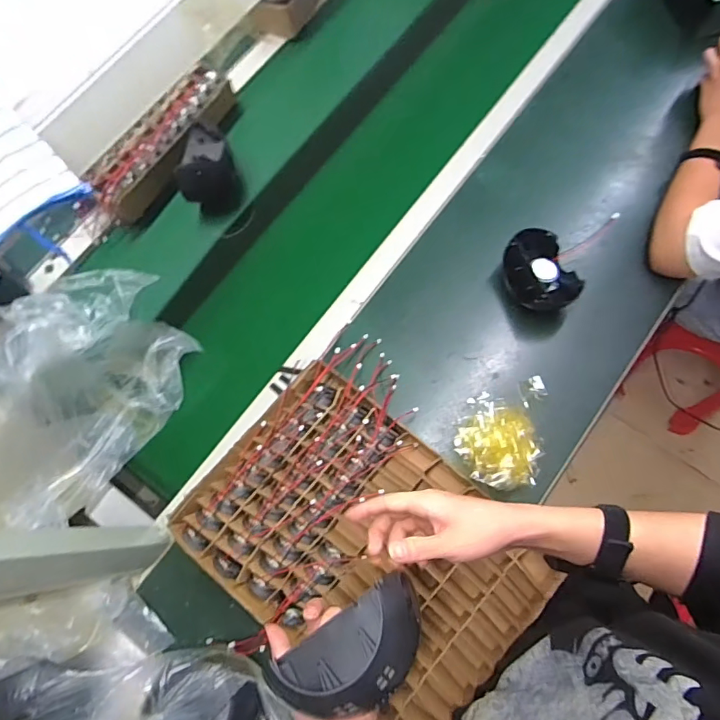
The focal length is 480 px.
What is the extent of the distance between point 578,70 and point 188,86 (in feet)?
2.30

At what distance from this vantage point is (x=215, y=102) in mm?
909

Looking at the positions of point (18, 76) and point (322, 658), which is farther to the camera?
point (322, 658)

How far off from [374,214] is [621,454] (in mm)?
1090

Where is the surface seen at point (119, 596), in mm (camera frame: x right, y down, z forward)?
(-321, 320, 652)

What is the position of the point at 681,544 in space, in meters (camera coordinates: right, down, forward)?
(0.264, 0.152, 0.362)

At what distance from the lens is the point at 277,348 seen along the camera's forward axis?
92.4 centimetres

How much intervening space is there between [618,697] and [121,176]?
3.126 ft

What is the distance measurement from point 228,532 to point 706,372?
142.0cm

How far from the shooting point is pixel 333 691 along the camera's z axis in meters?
0.33

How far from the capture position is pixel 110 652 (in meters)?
0.64

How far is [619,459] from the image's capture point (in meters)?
1.42

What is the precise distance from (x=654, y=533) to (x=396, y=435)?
1.200ft

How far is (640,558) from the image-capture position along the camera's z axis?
37.0cm

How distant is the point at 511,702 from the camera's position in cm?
35.8

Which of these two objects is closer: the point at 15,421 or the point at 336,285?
the point at 15,421

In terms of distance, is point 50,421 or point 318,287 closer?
point 50,421

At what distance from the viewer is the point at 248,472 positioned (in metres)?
0.68

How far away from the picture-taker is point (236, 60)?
3.024 ft

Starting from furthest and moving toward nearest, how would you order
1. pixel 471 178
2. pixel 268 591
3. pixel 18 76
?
pixel 471 178 → pixel 268 591 → pixel 18 76

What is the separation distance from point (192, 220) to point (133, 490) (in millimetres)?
473

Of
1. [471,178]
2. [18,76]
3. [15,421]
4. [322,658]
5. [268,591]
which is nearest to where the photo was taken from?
[18,76]

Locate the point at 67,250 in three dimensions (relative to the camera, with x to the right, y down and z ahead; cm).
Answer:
(-49.3, -18.1, 88.5)
